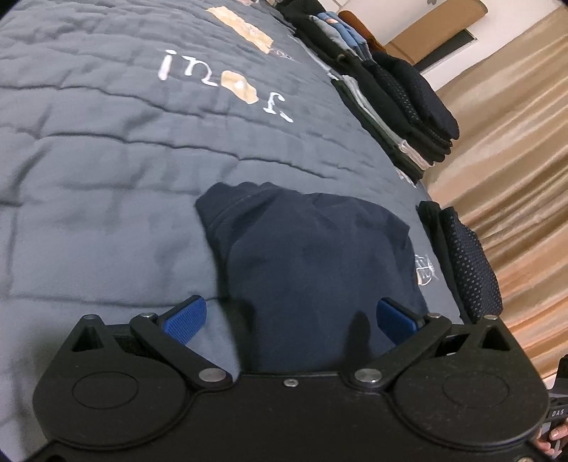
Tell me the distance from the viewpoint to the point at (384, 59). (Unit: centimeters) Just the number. 61.8
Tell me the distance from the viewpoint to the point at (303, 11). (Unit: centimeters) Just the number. 102.5
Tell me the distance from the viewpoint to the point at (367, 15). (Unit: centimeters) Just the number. 134.1
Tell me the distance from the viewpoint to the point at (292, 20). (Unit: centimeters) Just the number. 85.8
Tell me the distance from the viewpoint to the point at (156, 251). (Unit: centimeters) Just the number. 13.0
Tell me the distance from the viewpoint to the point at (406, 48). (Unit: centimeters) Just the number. 144.1
